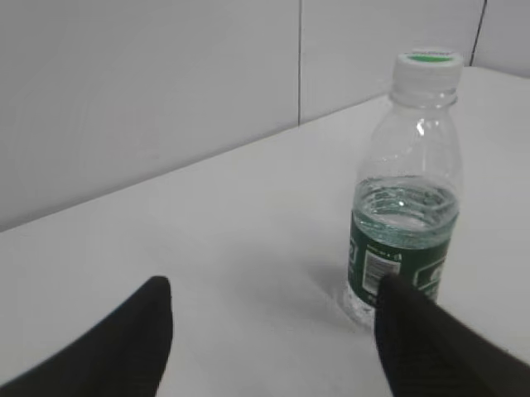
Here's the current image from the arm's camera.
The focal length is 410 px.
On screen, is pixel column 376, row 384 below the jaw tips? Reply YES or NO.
YES
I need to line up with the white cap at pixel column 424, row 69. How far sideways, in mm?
71 millimeters to the right
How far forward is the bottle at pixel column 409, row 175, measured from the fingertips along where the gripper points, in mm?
roughly 115 millimeters
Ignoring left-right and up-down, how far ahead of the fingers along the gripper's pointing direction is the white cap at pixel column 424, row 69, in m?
roughly 0.10 meters
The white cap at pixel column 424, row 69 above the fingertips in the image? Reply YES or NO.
YES
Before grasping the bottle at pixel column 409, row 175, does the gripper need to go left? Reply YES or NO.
NO
